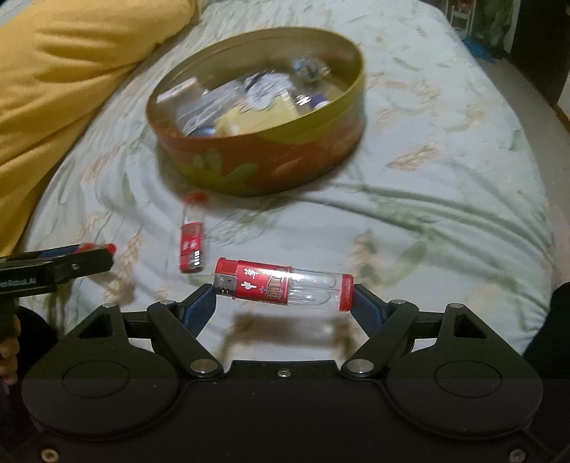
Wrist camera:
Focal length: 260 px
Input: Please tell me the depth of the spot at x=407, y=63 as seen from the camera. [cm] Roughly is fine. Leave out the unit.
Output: 34
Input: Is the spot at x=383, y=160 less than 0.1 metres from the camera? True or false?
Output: false
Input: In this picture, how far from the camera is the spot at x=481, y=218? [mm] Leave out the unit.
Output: 207
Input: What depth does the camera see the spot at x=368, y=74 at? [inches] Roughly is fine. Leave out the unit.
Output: 13
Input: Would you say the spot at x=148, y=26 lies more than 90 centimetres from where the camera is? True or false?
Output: false
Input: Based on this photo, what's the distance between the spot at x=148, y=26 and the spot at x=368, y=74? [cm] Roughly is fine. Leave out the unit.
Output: 51
